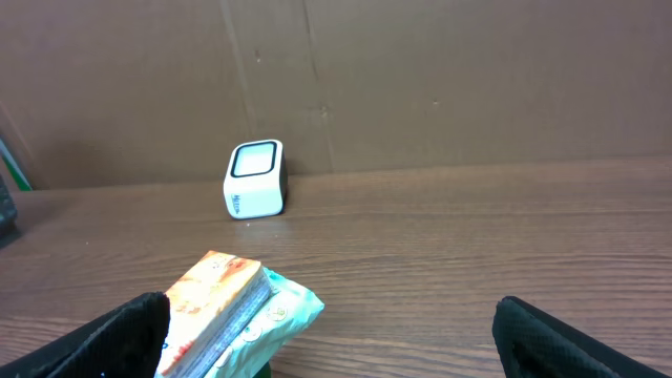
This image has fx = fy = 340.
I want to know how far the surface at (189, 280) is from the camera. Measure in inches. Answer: Around 8.1 inches
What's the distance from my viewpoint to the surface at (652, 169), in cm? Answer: Around 48.1 centimetres
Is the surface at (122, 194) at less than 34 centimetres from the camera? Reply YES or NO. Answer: NO
